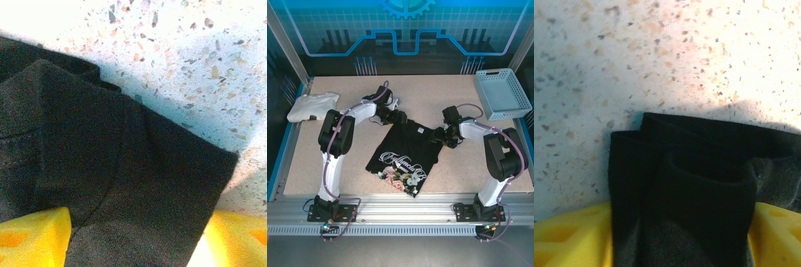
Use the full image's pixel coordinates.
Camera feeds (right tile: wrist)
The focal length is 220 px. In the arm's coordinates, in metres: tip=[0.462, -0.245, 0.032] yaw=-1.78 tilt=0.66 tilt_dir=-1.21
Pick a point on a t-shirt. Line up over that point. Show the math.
T-shirt: at (697, 183)
Where the gripper would land: (683, 212)
Gap right in the picture ≈ -0.003 m
Gap up in the picture ≈ 0.019 m
Picture right, in the arm's axes = (cos(yaw), sin(yaw)) = (cos(-1.78), sin(-1.78)) = (-0.208, -0.978)
Picture up, in the arm's axes = (-sin(yaw), cos(yaw)) = (0.978, -0.208)
Move = gap right × picture right + gap up × picture up = -0.003 × (-0.208, -0.978) + 0.019 × (0.978, -0.208) = (0.019, -0.001) m
Goal = tip + move = (0.462, -0.245) + (0.019, -0.001) = (0.481, -0.246) m
Length of the move = √(0.019² + (-0.001)²) = 0.019 m
Lined up before moving (within 0.02 m)? 0.019 < 0.02, so yes
